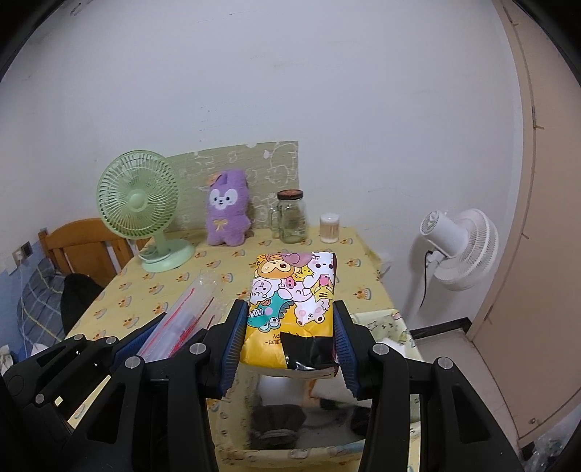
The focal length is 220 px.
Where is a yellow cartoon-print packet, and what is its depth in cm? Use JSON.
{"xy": [289, 330], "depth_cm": 10.4}
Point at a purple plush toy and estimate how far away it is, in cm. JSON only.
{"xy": [227, 220], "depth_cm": 61.6}
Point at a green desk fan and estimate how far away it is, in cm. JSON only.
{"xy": [138, 190], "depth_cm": 40.0}
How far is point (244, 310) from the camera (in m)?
0.110
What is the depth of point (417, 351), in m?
0.187
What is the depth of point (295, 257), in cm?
13.8
